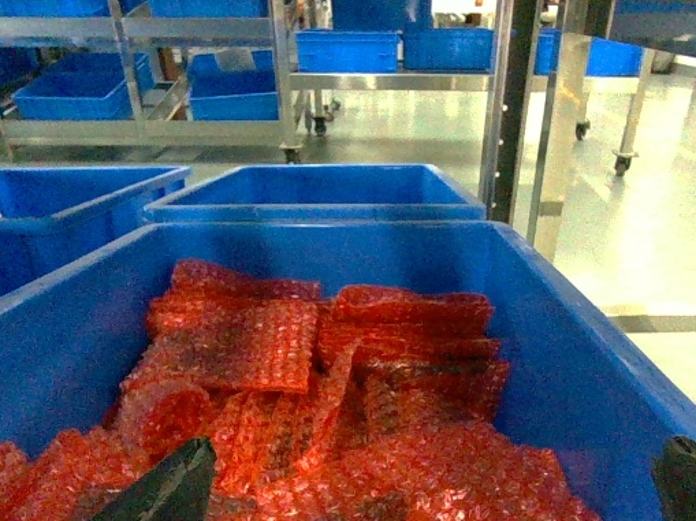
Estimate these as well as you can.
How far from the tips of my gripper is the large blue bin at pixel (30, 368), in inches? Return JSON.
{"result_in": 12.4}
